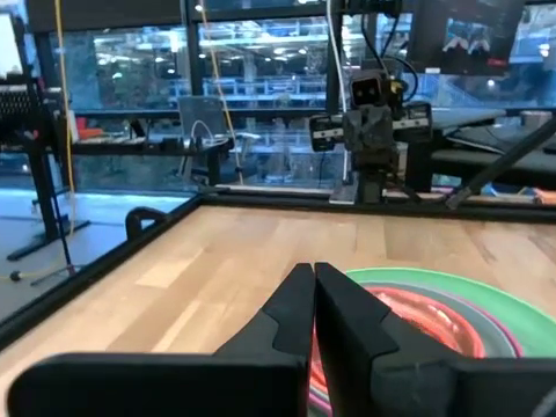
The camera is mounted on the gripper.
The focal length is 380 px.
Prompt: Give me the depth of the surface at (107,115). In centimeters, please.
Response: 344.6 cm

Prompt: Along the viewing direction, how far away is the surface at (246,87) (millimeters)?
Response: 3256 mm

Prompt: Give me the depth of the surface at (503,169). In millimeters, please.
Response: 664 mm

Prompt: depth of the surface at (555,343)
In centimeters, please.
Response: 31.0 cm

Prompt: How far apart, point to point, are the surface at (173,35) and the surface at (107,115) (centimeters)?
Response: 95.4 cm

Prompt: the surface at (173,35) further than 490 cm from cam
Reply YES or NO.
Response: NO

